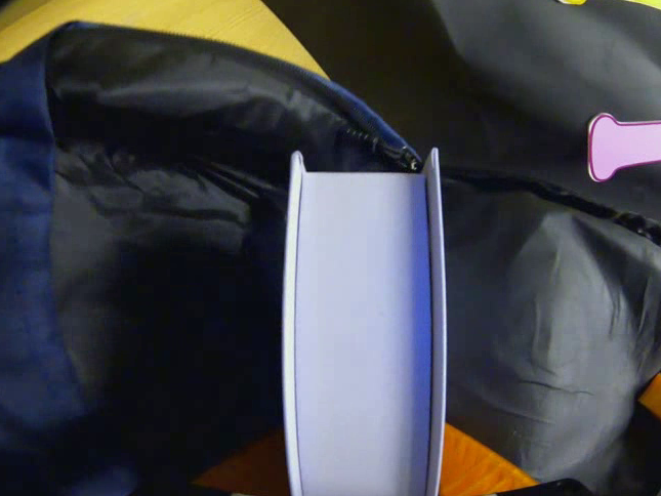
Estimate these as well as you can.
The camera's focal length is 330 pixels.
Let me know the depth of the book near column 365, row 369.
7.3 cm
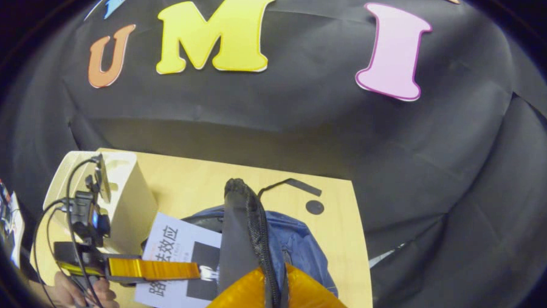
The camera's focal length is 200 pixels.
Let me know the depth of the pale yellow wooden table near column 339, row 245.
43.5 cm
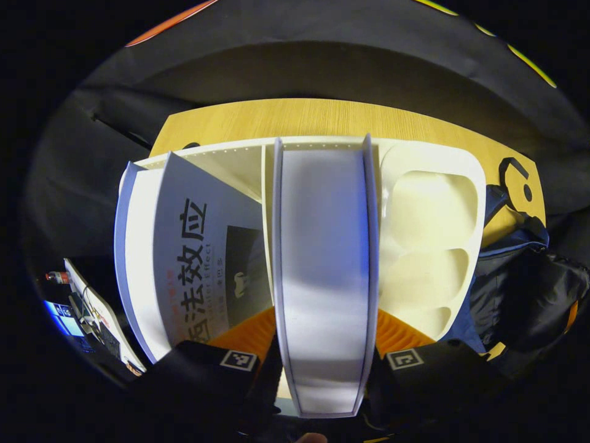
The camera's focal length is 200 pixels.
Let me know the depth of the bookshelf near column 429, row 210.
11.1 cm
